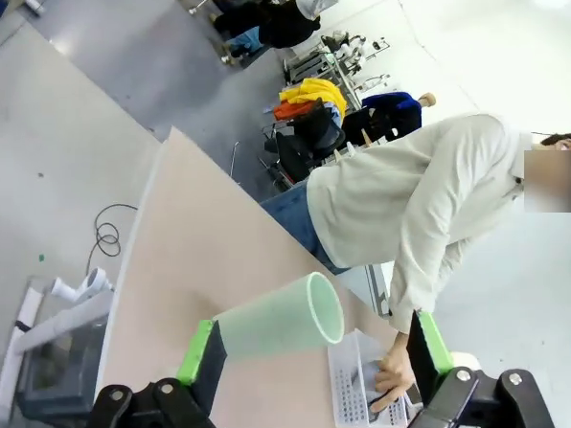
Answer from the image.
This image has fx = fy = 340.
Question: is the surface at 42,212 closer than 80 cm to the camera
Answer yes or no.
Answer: no

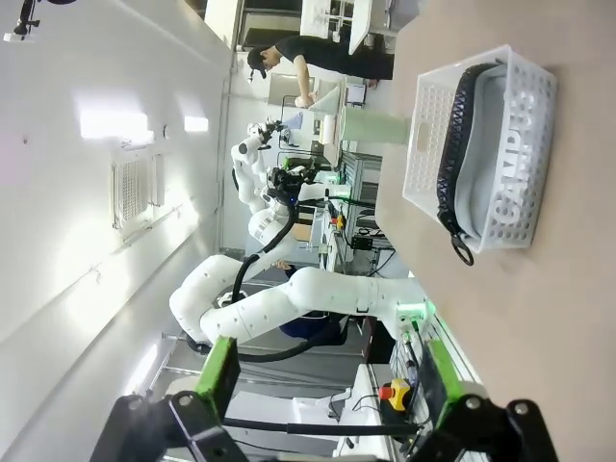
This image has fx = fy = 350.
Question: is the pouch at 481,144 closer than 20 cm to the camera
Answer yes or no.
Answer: no

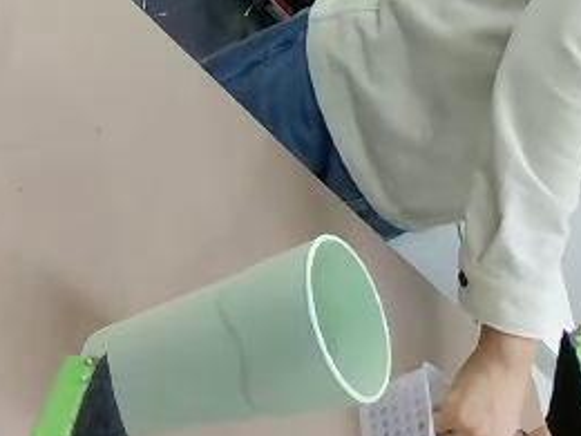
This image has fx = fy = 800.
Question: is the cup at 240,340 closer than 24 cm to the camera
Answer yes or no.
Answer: no

